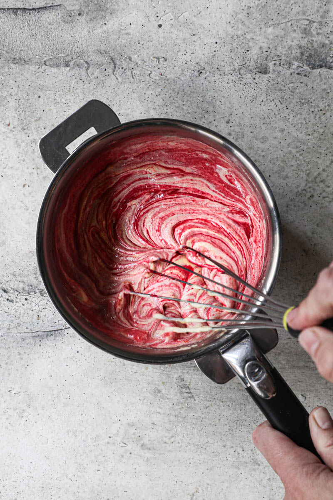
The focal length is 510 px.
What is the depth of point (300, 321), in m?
0.323
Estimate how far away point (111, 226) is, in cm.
51.8
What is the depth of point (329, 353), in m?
0.313
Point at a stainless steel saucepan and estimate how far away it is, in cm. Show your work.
Pixel: (208, 350)
Opposite edges: (66, 120), (311, 450)
Apparent span = √((311 - 66)² + (450 - 120)²) = 411 px
Physical span ≈ 33.5 cm
Depth = focal length × physical span / apparent span = 510 × 33.5 / 411 = 41.6 cm
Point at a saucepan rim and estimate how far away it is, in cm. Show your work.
Pixel: (257, 182)
Opposite edges: (108, 352), (215, 132)
Apparent span = √((215 - 108)² + (352 - 132)²) = 245 px
Physical span ≈ 19.7 cm
Depth = focal length × physical span / apparent span = 510 × 19.7 / 245 = 41.0 cm
